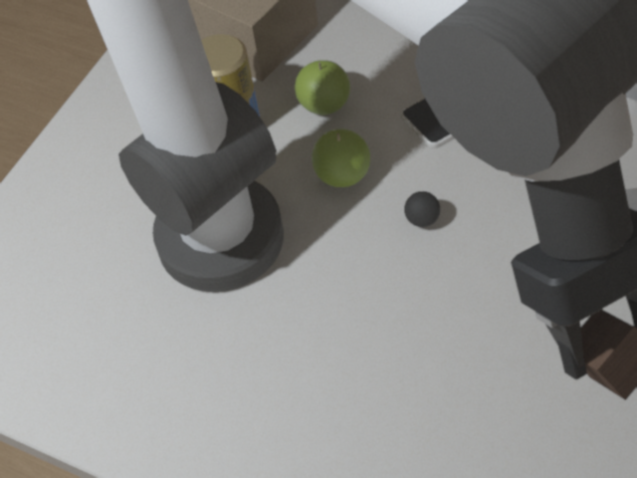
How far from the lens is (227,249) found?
3.790 feet

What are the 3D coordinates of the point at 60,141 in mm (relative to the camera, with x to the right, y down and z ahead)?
(-314, -118, 1319)

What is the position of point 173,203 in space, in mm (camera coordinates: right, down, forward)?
(-140, -34, 1051)

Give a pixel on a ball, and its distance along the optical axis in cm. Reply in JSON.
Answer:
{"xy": [422, 209], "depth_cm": 116.4}

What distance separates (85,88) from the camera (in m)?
1.369

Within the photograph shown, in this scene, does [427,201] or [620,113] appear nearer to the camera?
[620,113]

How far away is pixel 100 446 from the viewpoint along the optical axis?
3.520 feet

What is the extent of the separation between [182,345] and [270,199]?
0.187 meters

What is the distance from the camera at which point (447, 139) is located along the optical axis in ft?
4.132

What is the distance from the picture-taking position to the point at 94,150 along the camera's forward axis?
130.5 cm

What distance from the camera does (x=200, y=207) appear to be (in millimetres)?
1049

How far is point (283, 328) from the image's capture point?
1134 millimetres

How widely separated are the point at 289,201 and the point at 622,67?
64.2cm

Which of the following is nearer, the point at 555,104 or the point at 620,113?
the point at 555,104

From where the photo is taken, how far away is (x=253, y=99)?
1257 millimetres

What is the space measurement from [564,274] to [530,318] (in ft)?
1.426

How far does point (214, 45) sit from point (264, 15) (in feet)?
0.316

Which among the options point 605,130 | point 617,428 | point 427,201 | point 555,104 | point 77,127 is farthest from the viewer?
point 77,127
